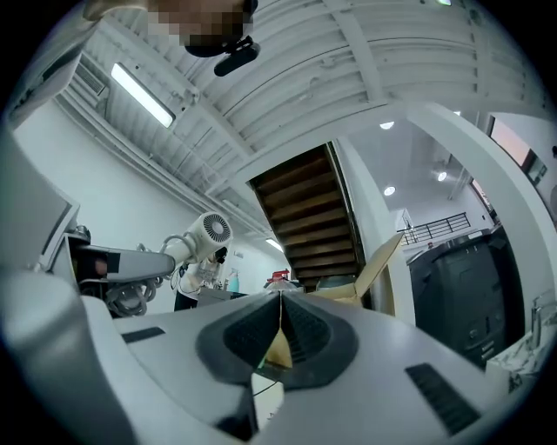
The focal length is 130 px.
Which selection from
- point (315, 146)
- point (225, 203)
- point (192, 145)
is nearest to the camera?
point (315, 146)

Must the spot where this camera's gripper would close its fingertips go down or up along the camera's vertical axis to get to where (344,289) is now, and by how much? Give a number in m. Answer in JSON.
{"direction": "down", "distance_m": 0.387}

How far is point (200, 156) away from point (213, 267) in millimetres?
1645

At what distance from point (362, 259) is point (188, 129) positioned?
3.38 m

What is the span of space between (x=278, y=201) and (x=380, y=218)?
1589 millimetres

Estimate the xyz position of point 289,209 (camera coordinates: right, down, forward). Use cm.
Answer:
(12.2, -27.1, 206.4)

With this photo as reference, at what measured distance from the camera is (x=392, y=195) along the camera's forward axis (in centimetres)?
360.3

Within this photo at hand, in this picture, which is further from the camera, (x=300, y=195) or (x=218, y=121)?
(x=300, y=195)

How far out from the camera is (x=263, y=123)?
1.36 metres

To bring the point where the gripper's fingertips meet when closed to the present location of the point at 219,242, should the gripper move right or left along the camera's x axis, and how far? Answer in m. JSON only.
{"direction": "left", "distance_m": 0.098}

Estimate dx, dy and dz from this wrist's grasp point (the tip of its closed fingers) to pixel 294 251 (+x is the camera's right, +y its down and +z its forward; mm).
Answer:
(251, 413, 2337)

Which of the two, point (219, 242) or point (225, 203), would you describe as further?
point (225, 203)

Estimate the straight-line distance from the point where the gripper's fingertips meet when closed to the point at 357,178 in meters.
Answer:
1.04

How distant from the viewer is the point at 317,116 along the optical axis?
123.4 centimetres

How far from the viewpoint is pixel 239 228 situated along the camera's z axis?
3197 millimetres

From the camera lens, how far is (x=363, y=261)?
6.726ft

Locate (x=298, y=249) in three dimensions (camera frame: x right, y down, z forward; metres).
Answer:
(0.307, 0.413, 2.423)

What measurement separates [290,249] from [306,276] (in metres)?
0.66

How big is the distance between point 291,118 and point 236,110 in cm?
66.3

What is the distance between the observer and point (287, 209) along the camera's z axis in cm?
209.3

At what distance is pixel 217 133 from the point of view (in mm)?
1432

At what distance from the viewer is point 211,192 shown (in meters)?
2.10

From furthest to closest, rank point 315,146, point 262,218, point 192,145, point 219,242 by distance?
point 262,218
point 192,145
point 315,146
point 219,242

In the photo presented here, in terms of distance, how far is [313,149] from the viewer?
1.60 meters

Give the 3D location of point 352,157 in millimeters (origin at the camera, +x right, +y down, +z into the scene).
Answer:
(602, -594, 969)

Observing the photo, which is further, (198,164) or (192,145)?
(198,164)

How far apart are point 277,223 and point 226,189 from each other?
3.601 feet
